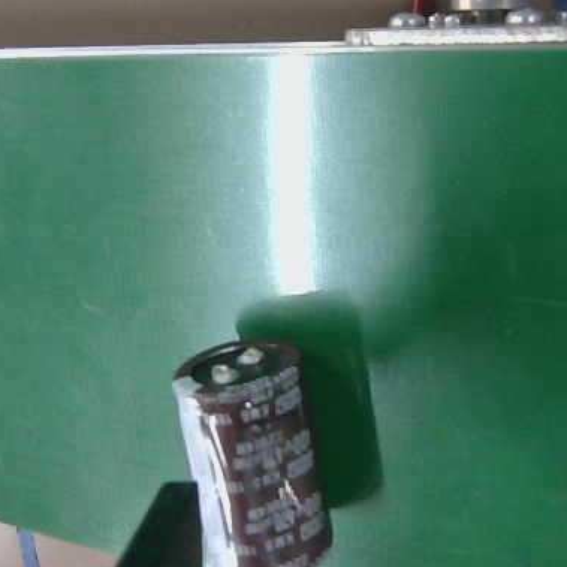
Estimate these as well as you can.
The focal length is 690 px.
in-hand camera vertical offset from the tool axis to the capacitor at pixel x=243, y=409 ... Up by 2.2 centimetres.
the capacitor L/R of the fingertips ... Left.
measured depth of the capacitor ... 15.2 centimetres.
